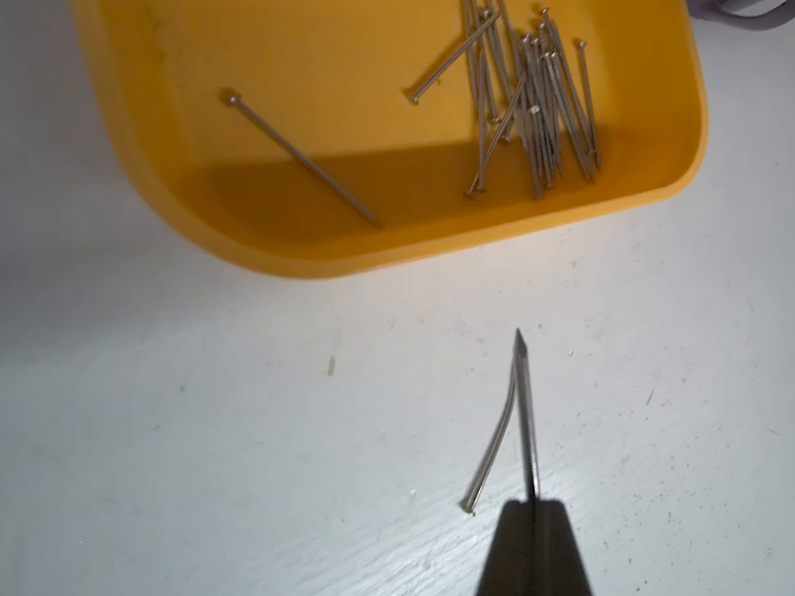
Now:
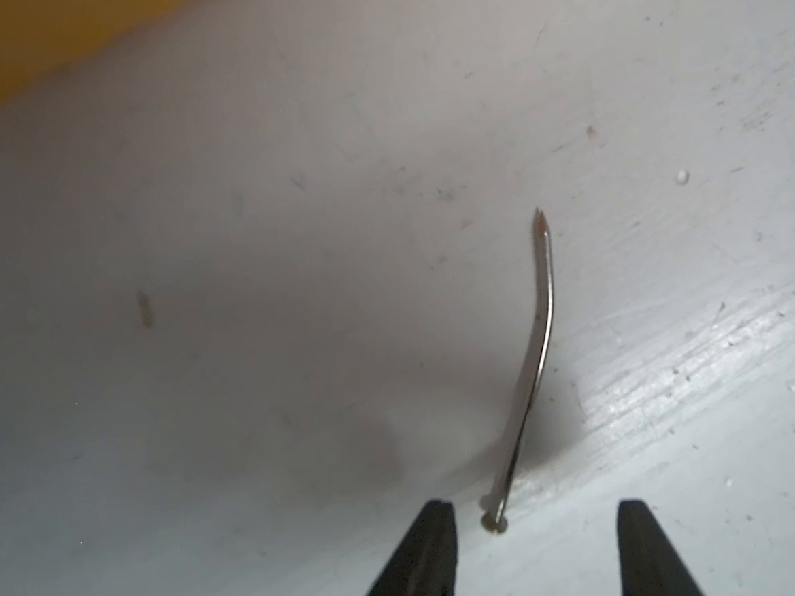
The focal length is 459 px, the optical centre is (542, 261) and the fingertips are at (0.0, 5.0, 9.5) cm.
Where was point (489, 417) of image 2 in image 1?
[476, 454]
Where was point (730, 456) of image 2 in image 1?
[574, 492]
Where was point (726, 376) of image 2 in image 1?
[576, 449]
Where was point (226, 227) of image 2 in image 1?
[383, 333]
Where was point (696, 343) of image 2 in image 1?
[566, 430]
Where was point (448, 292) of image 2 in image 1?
[472, 384]
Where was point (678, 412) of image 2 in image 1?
[555, 464]
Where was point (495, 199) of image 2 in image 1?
[500, 345]
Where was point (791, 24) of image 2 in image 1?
[613, 302]
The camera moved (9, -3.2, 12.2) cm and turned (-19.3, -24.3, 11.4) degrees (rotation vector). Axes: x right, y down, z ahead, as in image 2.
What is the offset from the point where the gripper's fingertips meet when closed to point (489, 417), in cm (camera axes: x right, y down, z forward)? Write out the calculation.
Same point in image 1: (476, 454)
Lens distortion: small
Without the rotation = (476, 454) rotated by (19.3, 24.3, -11.4) degrees = (696, 282)
Parallax in x = 696 - 489 = 207 px
Pixels from centre = 696 - 542 = 154 px
Depth = (focal length · move right - pixels from centre · move ahead) / parallax = (459 · 9 - 154 · 12.2) / 207 = (4131 - 1878.8) / 207 = 2252.2 / 207 = 10.9 cm
Right of the camera ≈ -1.3 cm
Down from the camera ≈ 3.5 cm
From the fingertips = (right, down, depth) - fingertips = (-1.3, 3.5, 10.9) - (0.0, 5.0, 9.5) = (-1.3, -1.5, 1.4) cm
Between the fingers? no
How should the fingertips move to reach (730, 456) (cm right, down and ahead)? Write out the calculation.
Same point in image 1: (574, 492)
Lens distortion: small, but non-square pixels can throw off triangulation
Depth ≈ 12.3 cm
Right of the camera ≈ 5.0 cm
Down from the camera ≈ 4.9 cm
From the fingertips = (right, down, depth) - fingertips = (5.0, 4.9, 12.3) - (0.0, 5.0, 9.5) = (5.0, -0.1, 2.8) cm
Between the fingers? no
